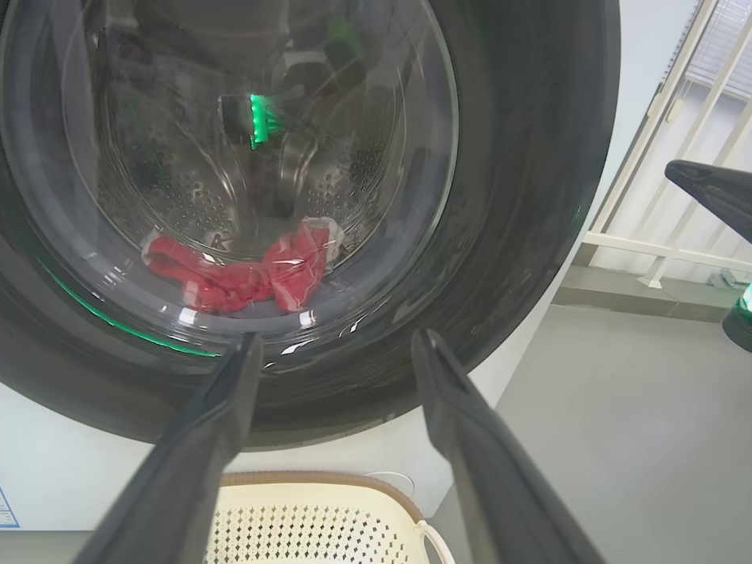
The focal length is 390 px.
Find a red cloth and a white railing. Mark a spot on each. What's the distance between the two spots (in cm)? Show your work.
Red cloth: pixel (224, 288), depth ~ 36.5 cm
White railing: pixel (656, 224), depth ~ 127.0 cm
Offset across the image ~ 120.1 cm
Depth offset = 127.0 - 36.5 = 90.5 cm
Distance = sqrt(offset across the image**2 + depth offset**2) = sqrt(120.1**2 + 90.5**2) = 150.4 cm
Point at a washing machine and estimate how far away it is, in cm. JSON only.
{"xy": [36, 212], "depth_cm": 26.4}
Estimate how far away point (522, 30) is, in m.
0.215
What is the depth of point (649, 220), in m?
1.256
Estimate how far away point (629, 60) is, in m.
0.267
